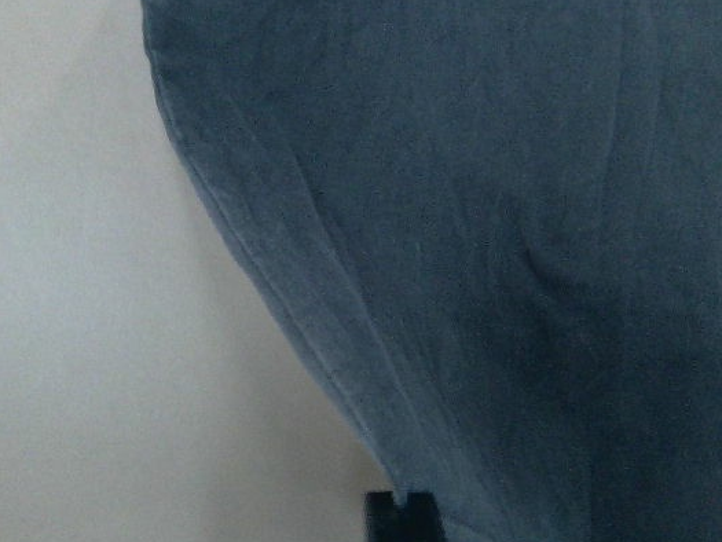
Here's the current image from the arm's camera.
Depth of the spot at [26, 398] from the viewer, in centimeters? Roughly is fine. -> 25
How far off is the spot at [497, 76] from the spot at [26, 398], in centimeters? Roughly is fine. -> 23
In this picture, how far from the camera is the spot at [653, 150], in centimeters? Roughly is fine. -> 28
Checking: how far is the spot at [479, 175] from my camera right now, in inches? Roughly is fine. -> 10
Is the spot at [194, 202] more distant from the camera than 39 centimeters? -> Nope.
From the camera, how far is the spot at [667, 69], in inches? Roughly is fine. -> 11
